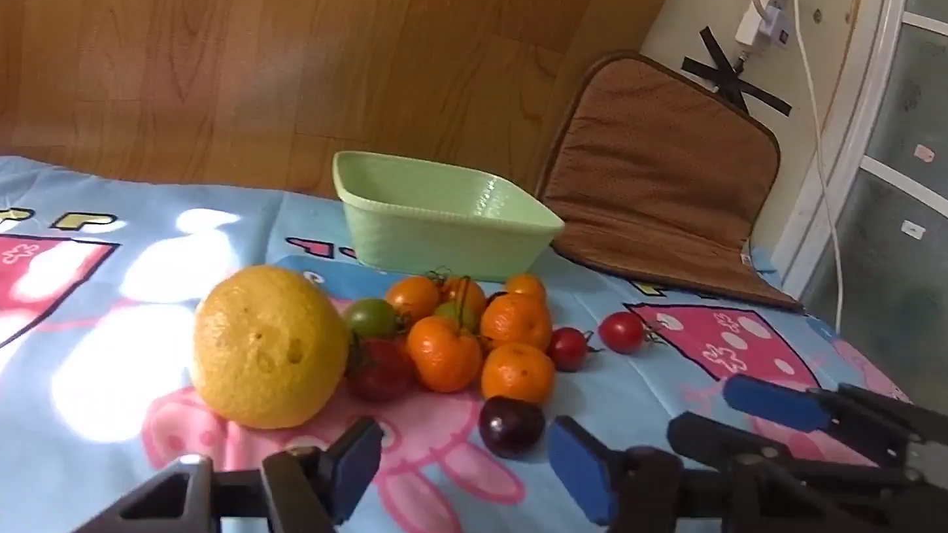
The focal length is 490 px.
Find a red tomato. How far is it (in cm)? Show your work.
Position in the image: (622, 332)
Edges: (607, 347), (638, 316)
Size in pixels = sqrt((638 - 607)**2 + (347 - 316)**2) = 44 px
Physical size ~ 3.0 cm
Depth = focal length * physical size / size in pixels = 490 * 3.0 / 44 = 33.4 cm
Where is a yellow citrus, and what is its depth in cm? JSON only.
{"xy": [269, 359], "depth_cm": 16.6}
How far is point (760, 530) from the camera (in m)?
0.062
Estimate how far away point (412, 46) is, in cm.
43.4
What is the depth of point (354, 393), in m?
0.219
